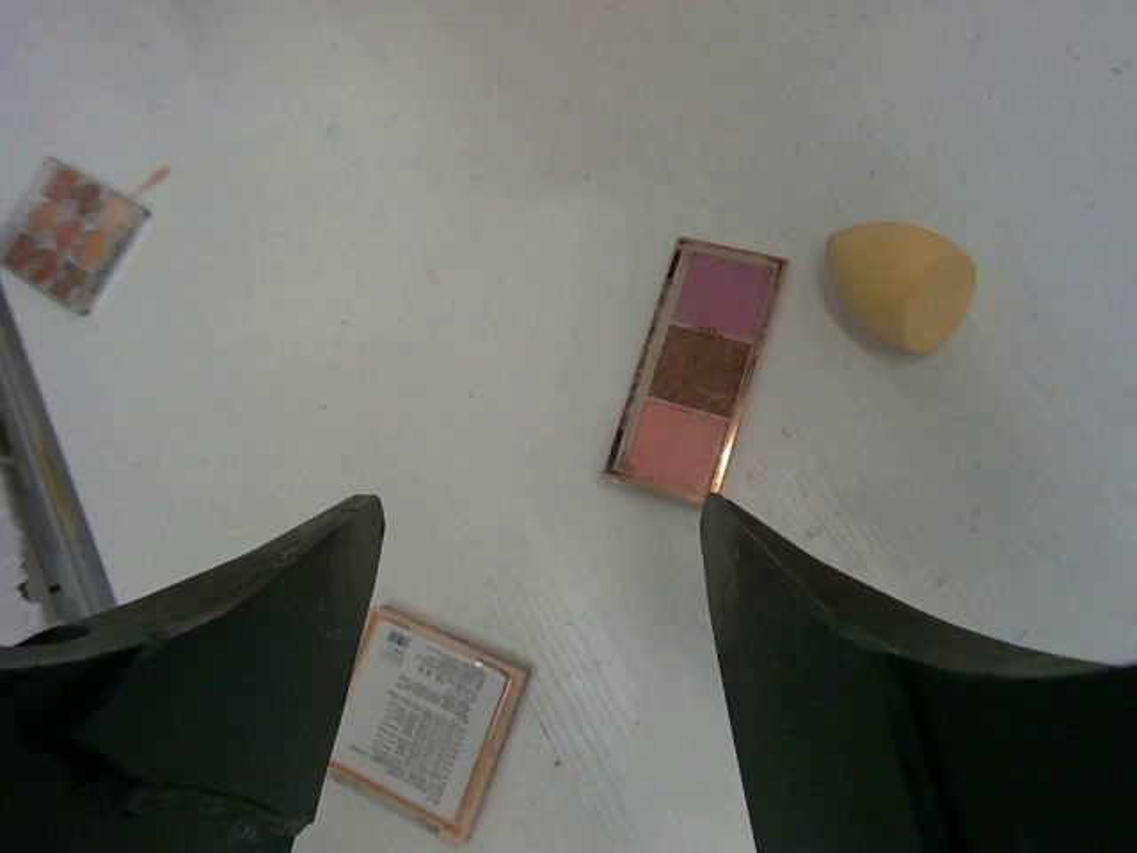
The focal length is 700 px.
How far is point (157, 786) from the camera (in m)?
0.071
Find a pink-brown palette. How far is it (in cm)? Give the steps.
Position in the image: (684, 407)
Endpoints: (659, 492), (731, 250)
Span in the image = √((731 - 659)² + (492 - 250)²) = 252 px
True span ≈ 10.3 cm
Depth = focal length · true span / span in the image = 700 · 10.3 / 252 = 28.6 cm
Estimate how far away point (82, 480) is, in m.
0.343
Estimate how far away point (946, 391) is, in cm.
26.2
